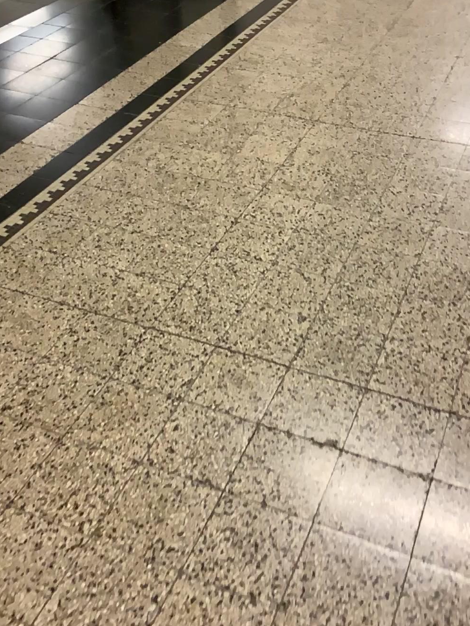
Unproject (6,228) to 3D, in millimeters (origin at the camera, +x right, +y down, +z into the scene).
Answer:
(-745, -276, 2488)

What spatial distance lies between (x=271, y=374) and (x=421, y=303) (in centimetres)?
51

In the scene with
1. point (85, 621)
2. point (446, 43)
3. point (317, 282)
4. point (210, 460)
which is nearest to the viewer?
point (85, 621)

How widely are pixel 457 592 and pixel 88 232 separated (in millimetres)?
1548

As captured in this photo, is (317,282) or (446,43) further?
(446,43)

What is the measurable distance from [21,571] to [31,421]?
39 cm

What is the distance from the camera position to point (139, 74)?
348cm

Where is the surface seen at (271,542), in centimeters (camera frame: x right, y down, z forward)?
(7, 46, 155)

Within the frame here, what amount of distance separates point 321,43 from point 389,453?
105 inches

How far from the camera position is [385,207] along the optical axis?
8.31ft

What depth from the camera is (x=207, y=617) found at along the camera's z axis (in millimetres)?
1440

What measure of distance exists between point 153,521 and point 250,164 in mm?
1557

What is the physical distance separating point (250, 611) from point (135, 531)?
29 cm

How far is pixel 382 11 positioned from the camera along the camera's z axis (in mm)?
4198

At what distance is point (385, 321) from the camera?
2071 mm

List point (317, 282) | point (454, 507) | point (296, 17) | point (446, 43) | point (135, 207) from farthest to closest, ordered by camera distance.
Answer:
point (296, 17) > point (446, 43) > point (135, 207) > point (317, 282) > point (454, 507)

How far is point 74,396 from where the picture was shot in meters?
1.88

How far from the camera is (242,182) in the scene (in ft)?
8.82

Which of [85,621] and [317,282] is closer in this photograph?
[85,621]

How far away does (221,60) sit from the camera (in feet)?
11.9

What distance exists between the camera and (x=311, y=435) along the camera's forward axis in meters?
1.77

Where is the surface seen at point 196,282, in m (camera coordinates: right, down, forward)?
(-0.11, -0.09, 2.23)
